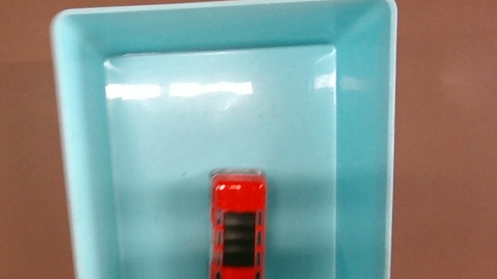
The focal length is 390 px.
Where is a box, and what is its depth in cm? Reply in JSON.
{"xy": [176, 92], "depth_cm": 38.2}
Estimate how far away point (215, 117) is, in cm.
38.5
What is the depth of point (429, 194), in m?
0.39
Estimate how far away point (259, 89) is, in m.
0.38
